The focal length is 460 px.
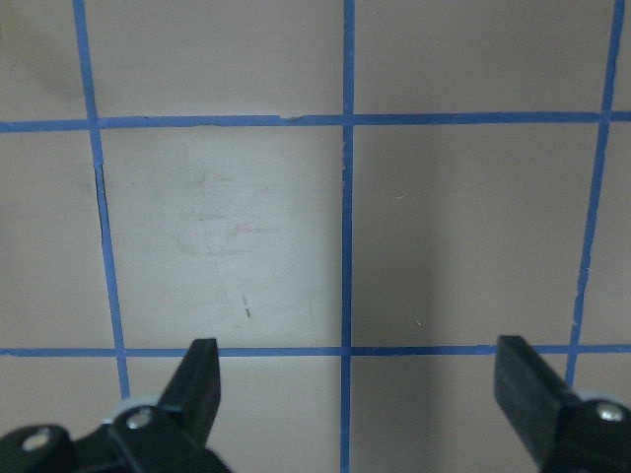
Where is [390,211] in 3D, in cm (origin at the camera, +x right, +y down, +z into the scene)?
(6.6, -2.3, 44.9)

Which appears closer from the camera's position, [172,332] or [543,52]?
[543,52]

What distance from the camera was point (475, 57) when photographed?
0.415 metres

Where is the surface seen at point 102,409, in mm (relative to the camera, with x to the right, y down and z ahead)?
(-242, 191, 503)

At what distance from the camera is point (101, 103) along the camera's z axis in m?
0.426

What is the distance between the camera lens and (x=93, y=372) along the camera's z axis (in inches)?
19.40

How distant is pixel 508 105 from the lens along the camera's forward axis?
0.425 meters

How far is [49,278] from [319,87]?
331 mm

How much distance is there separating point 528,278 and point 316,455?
0.301 metres

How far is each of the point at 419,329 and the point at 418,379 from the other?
59 mm

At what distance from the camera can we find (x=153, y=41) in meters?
0.413

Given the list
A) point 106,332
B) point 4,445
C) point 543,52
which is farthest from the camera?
point 106,332

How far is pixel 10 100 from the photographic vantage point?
42.5 cm

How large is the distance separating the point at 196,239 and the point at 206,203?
39 millimetres

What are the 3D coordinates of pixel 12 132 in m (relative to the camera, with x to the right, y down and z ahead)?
(-0.293, -0.097, 0.432)

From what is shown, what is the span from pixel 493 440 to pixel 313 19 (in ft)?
1.563

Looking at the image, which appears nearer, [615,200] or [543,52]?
[543,52]

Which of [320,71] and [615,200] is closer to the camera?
[320,71]

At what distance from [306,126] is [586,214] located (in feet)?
0.936

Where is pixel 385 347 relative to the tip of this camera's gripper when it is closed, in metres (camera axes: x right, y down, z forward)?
(0.053, 0.079, 0.325)

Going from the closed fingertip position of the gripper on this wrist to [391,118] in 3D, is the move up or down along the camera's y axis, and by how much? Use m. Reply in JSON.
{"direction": "up", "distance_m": 0.147}

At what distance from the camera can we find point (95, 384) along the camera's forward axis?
496mm

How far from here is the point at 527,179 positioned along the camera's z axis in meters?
0.442

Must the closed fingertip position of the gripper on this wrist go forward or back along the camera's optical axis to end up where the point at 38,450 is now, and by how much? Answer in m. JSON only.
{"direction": "back", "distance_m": 0.070}

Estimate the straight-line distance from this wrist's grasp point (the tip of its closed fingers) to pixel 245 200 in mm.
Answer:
310

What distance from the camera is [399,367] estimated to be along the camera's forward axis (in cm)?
49.0

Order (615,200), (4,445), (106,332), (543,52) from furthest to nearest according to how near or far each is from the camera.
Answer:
1. (106,332)
2. (615,200)
3. (543,52)
4. (4,445)
